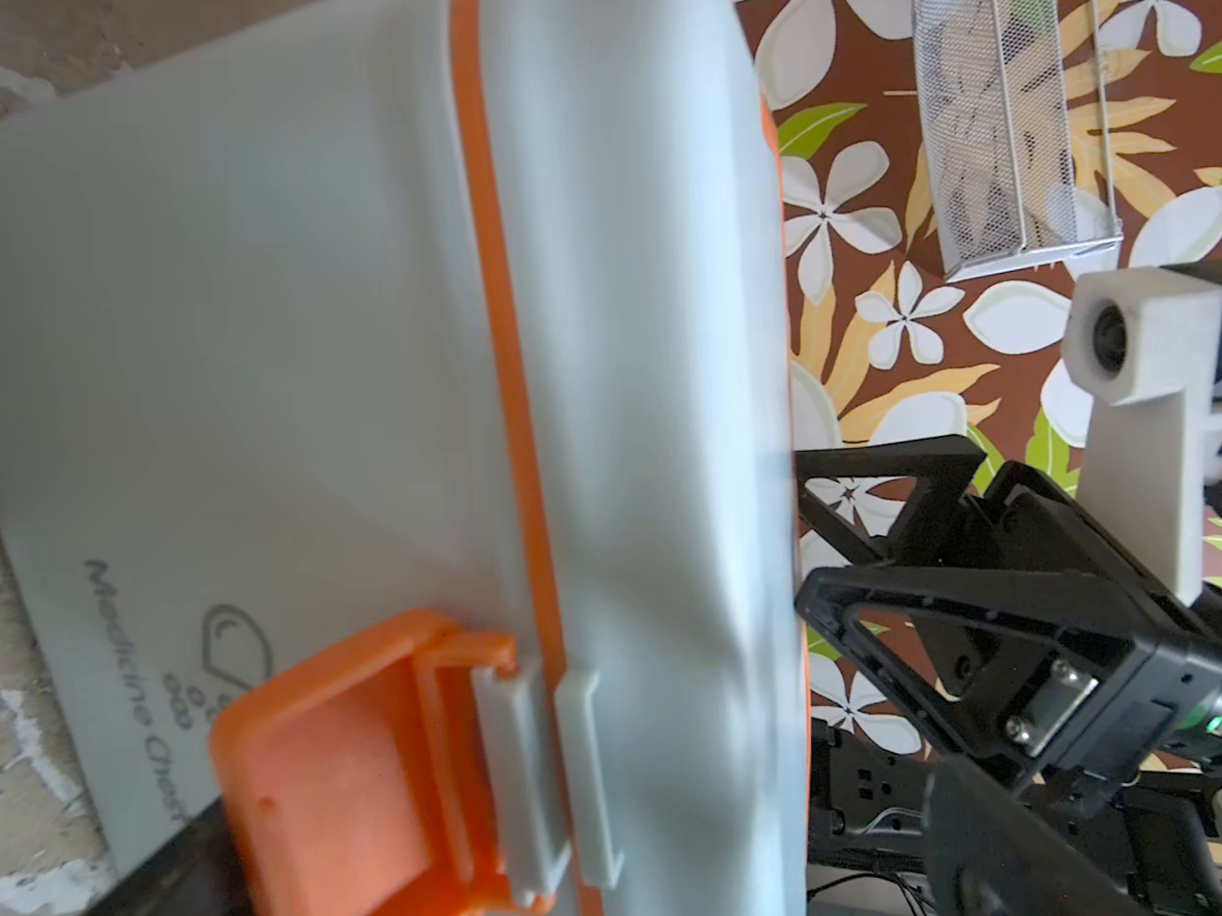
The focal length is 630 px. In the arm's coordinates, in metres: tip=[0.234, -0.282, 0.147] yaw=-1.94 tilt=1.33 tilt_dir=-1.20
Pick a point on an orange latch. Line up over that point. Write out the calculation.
Orange latch: pixel (370, 790)
Going straight down, the gripper lands at: (145, 751)
Error right in the image ≈ -0.024 m (measured parallel to the ground, though from here the point appears right of the landing spot)
Error up in the image ≈ 0.004 m
Image right, in the arm's axes = (cos(yaw), sin(yaw)) = (cos(-1.94), sin(-1.94)) = (-0.361, -0.933)
Image up, in the arm's axes = (-sin(yaw), cos(yaw)) = (0.933, -0.361)
Move = error right · image right + error up · image up = -0.024 · (-0.361, -0.933) + 0.004 · (0.933, -0.361) = (0.012, 0.021) m
New position = tip + move = (0.234, -0.282) + (0.012, 0.021) = (0.246, -0.261) m
Distance to move = √(0.012² + 0.021²) = 0.024 m
Lined up to begin with (within 0.02 m)? 0.024 ≥ 0.02, so no
